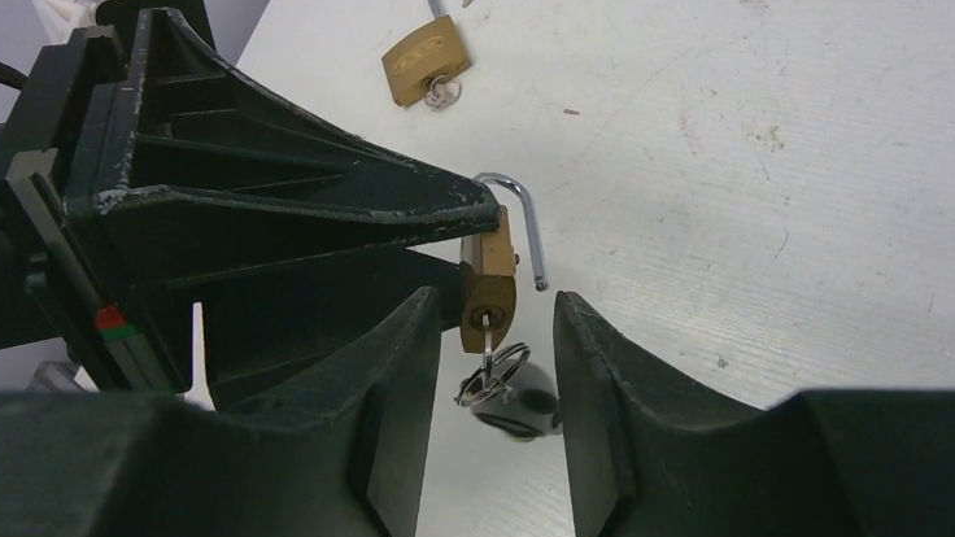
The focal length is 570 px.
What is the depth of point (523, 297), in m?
0.35
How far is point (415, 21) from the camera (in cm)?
47.5
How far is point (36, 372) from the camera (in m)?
0.54
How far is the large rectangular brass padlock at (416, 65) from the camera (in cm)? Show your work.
Actual span: about 6.5 cm
Endpoints: (390, 83), (460, 36)
Span in pixels = sqrt((460 - 390)^2 + (83 - 36)^2) = 84 px
Depth = focal length * actual span / span in pixels = 570 * 6.5 / 84 = 44.1 cm
